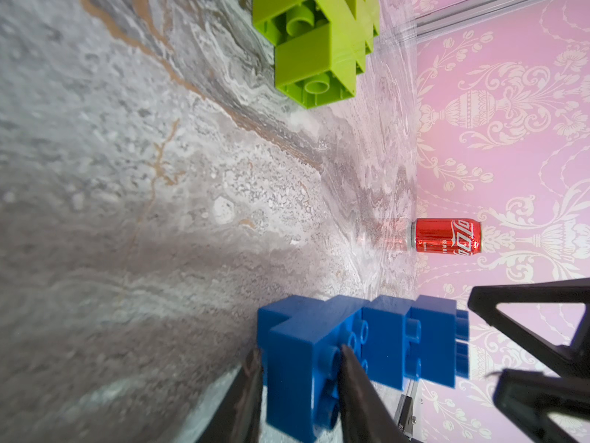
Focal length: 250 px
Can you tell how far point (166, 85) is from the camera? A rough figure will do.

3 in

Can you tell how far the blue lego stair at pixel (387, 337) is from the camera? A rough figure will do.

4 in

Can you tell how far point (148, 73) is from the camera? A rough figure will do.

3 in

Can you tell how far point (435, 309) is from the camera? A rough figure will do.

5 in

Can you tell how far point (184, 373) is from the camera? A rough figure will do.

3 in

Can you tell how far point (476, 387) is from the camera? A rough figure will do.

23 in

